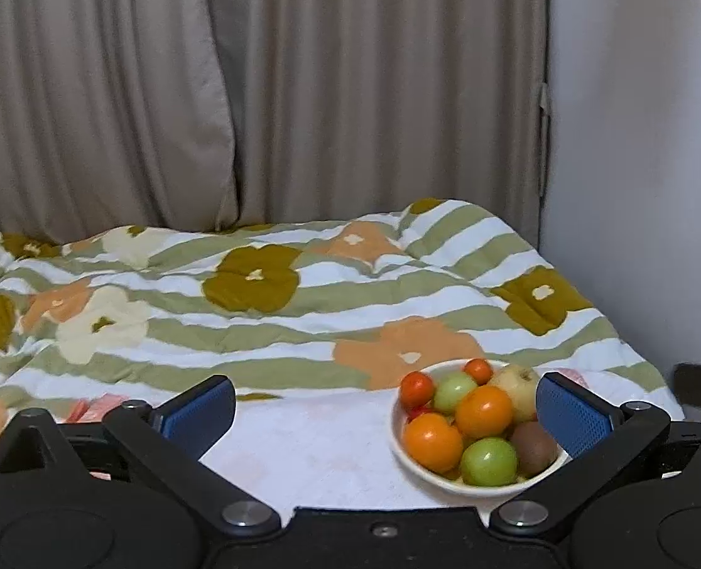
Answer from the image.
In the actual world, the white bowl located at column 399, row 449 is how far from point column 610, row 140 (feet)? 3.5 ft
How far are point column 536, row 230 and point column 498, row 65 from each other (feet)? 1.9 ft
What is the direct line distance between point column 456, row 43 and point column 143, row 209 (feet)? 3.7 ft
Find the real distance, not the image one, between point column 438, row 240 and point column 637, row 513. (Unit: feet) 4.0 ft
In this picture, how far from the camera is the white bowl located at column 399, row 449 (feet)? 1.4 ft
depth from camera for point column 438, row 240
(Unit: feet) 4.1 ft
